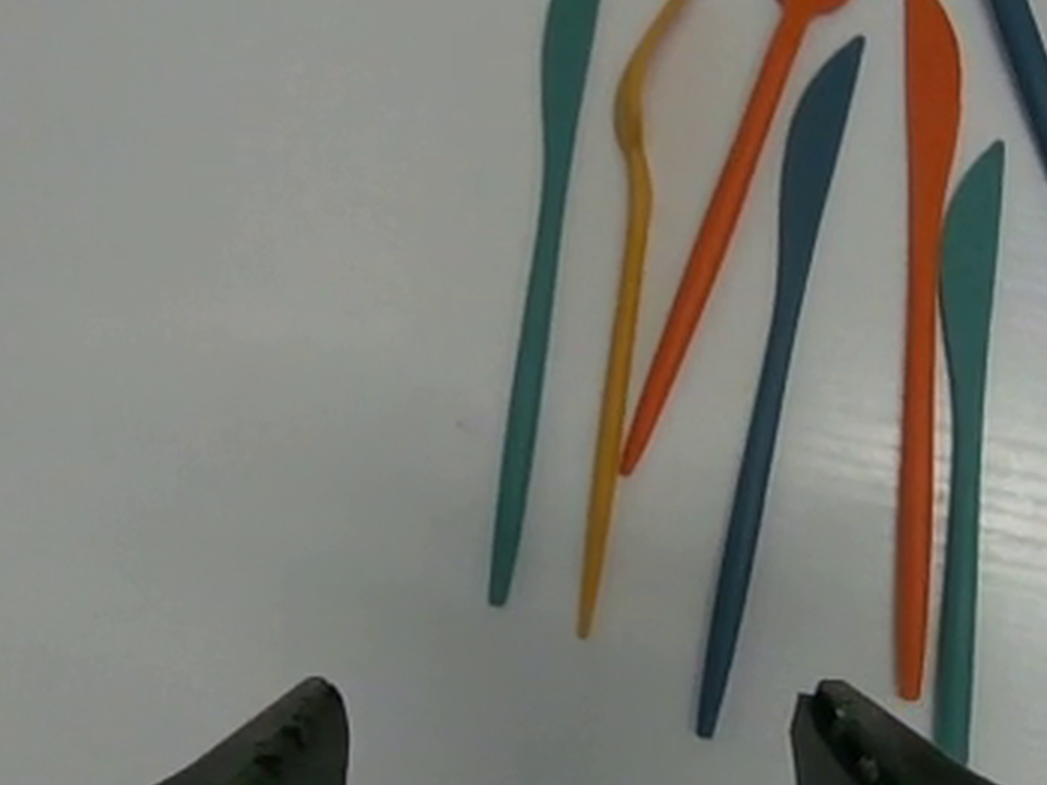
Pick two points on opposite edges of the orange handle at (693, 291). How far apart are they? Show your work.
Physical size ≈ 12.9 cm
Edges: (625, 474), (799, 12)
Apparent size = √((799 − 625)² + (474 − 12)²) = 494 px
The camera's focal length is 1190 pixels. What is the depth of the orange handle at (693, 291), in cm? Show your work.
Distance from the camera = focal length × physical size ÷ apparent size = 1190 × 12.9 ÷ 494 = 31.1 cm
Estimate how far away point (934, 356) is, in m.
0.30
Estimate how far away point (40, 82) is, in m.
0.36
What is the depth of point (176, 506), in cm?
34.8
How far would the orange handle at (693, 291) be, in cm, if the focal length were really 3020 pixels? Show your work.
Distance from the camera = focal length × physical size ÷ apparent size = 3020 × 12.9 ÷ 494 = 78.9 cm
